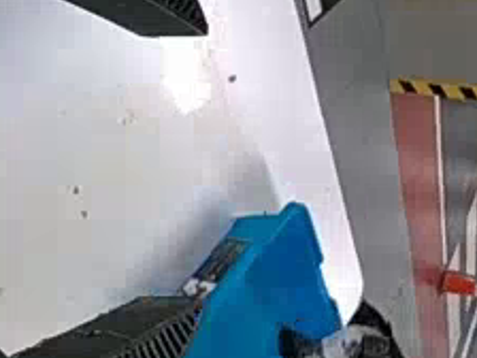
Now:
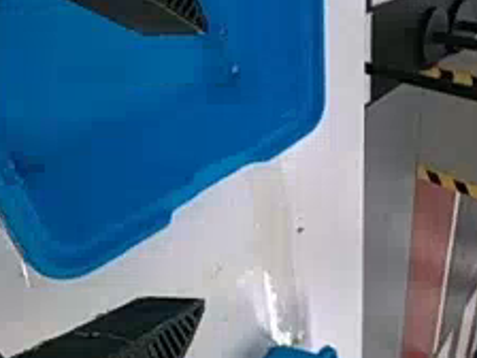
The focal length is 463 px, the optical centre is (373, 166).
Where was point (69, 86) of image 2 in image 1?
out of view
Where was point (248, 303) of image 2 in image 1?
[187, 164]
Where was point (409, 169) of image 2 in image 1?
[381, 83]
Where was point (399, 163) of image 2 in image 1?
[368, 78]
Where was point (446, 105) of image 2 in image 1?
[402, 4]
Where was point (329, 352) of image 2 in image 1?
[296, 207]
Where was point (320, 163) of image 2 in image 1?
out of view
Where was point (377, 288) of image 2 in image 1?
[375, 210]
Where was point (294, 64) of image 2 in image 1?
out of view
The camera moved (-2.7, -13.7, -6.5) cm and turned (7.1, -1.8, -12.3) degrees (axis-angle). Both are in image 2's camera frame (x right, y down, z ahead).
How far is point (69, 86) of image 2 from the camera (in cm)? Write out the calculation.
Same point in image 1: out of view, so can't triangulate
Depth by eye ~ 28.3 cm
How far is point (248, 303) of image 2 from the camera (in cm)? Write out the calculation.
Same point in image 1: (187, 164)
Lens distortion: small
With the camera's turn undone = (187, 164) rotated by (-7.1, 1.8, 12.3) degrees = (202, 183)
Shift in y = 183 - 303 = -120 px
Pixels from centre = 183 - 166 = 17 px
Depth = (focal length * move down - pixels from centre * move ahead) / shift = (463 * (-13.7) - 17 * (-6.5)) / (-120) = (-6343.1 - (-110.5)) / (-120) = -6232.6 / (-120) = 51.9 cm
